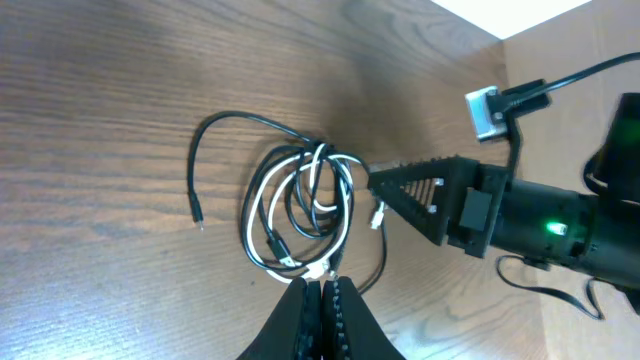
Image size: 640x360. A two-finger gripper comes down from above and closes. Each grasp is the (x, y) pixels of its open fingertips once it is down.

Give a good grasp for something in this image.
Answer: [[263, 253], [288, 239]]

